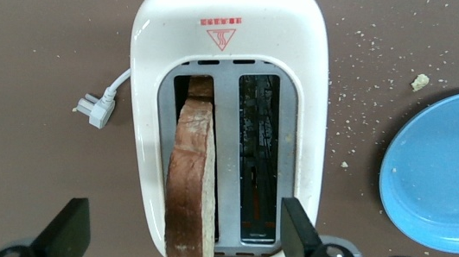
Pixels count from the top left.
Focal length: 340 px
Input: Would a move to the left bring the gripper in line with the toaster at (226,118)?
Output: nope
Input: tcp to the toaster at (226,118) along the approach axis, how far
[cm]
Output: Around 5.8 cm forward.
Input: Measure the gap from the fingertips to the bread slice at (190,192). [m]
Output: Looks like 0.010 m.
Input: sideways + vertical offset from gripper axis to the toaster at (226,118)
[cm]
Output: Move 2.3 cm right and 3.2 cm up.
